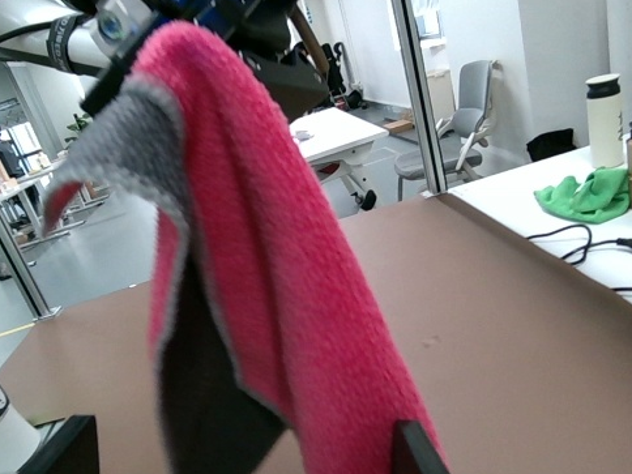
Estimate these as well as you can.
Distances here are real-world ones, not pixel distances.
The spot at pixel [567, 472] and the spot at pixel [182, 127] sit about 54.7 cm from each other.
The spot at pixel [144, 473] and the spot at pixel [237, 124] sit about 66.5 cm from each other.
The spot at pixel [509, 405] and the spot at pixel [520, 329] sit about 16.9 cm from each other.
